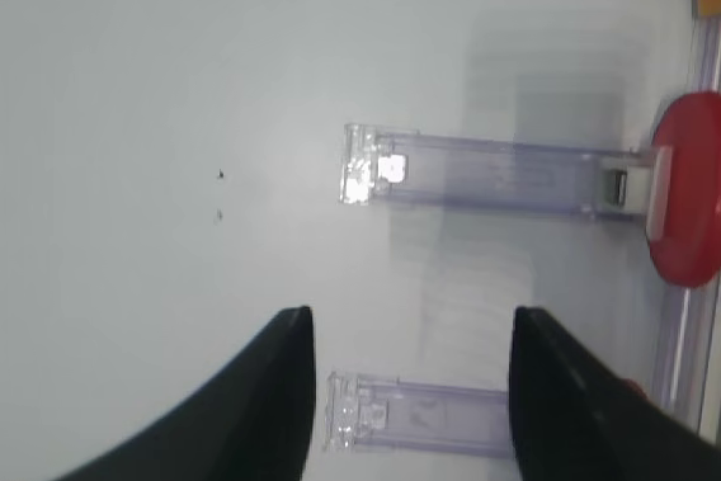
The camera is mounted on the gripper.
> How far should the end effector advance along its axis to be level with the tomato slice @ <694, 188>?
Approx. 128 mm
> Before grasping the tomato slice @ <694, 188>, should you move the gripper right?
Yes
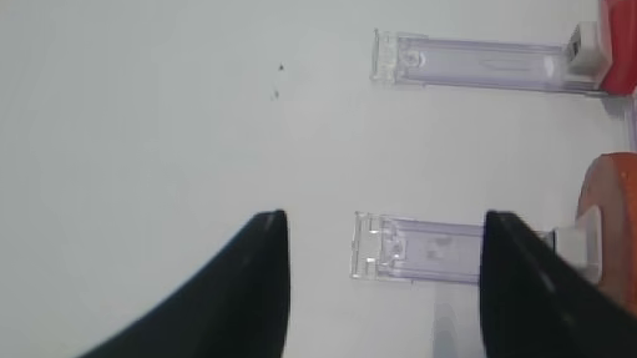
> How far should the end effector advance along its axis to be level with the tomato slice @ <628, 28>?
Approx. 228 mm
> Before grasping the tomato slice @ <628, 28>, should you move the gripper right?
Yes
